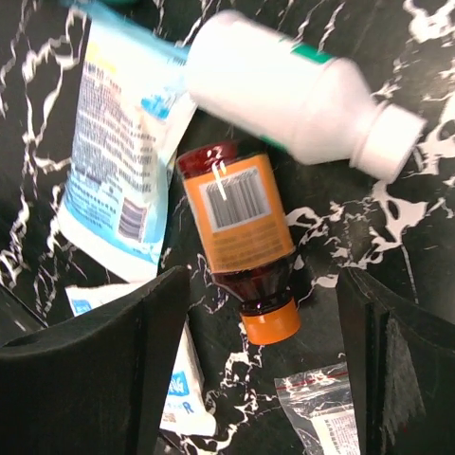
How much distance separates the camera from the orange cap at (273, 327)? about 7.1 in
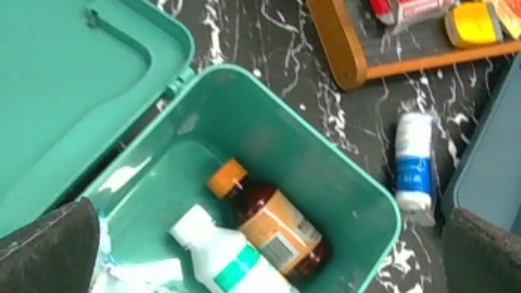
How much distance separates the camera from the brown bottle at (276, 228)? about 16.3 in
